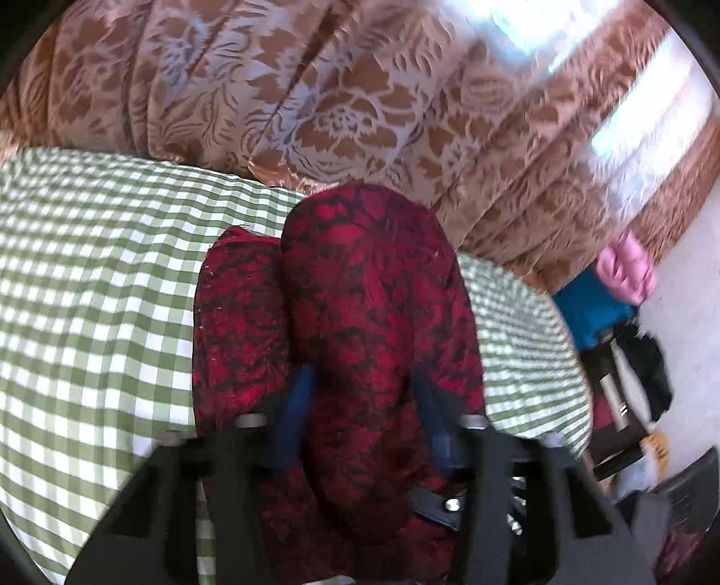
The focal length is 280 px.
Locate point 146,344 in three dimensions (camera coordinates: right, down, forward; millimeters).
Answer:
(-174, 35, 175)

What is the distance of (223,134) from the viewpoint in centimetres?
32.3

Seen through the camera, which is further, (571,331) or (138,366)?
(571,331)

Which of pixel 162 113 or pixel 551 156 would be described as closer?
pixel 162 113

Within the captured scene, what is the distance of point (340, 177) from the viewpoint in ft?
1.53

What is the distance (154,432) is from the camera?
0.464 ft

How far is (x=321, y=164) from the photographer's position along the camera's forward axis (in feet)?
1.44

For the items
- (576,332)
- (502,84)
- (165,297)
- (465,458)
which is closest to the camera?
(465,458)

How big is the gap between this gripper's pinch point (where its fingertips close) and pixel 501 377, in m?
0.39

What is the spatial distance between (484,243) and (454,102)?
413 millimetres

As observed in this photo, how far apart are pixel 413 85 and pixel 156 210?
1.249 feet

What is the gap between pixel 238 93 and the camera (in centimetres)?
26.1

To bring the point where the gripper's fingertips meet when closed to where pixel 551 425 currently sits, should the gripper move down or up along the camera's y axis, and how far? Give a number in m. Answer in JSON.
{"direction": "down", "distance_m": 0.210}

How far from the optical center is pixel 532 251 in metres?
0.70

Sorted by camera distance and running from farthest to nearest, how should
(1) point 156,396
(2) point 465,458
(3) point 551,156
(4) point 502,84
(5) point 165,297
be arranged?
(3) point 551,156 → (4) point 502,84 → (5) point 165,297 → (1) point 156,396 → (2) point 465,458

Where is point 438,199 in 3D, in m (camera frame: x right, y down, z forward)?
(0.162, -0.208, 0.523)

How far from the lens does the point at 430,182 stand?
47.9 cm

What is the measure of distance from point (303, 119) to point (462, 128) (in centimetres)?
25.9

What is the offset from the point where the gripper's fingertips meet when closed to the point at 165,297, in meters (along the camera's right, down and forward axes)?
(-0.176, -0.039, 0.077)

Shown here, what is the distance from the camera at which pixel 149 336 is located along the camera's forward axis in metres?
0.18

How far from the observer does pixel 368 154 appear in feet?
1.38

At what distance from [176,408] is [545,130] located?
58.4cm

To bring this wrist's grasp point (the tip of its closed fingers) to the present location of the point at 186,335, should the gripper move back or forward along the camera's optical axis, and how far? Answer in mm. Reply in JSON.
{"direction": "forward", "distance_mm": 72}

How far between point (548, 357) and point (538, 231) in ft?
1.08

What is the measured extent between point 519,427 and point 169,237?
1.792ft

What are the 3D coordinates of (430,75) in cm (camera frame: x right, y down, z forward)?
(10.1, -32.3, 28.7)

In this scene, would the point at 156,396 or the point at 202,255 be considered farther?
the point at 202,255
